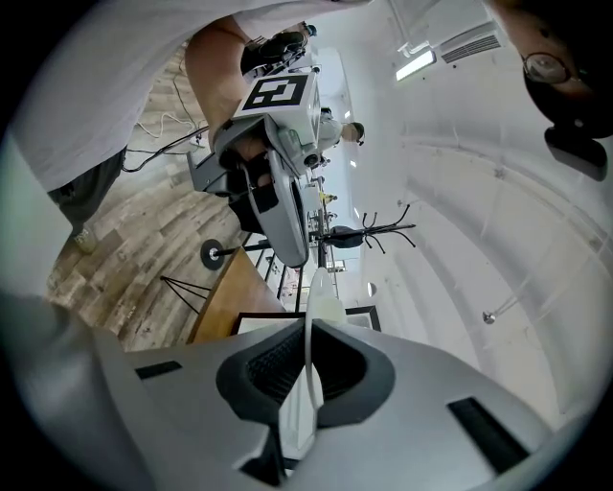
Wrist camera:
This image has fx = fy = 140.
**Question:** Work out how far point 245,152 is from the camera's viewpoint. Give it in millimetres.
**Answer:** 109 millimetres.

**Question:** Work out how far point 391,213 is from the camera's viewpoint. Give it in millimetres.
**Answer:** 4059 millimetres.

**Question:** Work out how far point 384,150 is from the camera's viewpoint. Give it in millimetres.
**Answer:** 3386 millimetres.

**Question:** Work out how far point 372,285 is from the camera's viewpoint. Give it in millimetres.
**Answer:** 5145 millimetres.

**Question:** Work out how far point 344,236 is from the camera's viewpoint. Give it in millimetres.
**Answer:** 1031 millimetres.

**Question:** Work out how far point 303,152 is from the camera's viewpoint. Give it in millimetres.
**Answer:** 135 millimetres.

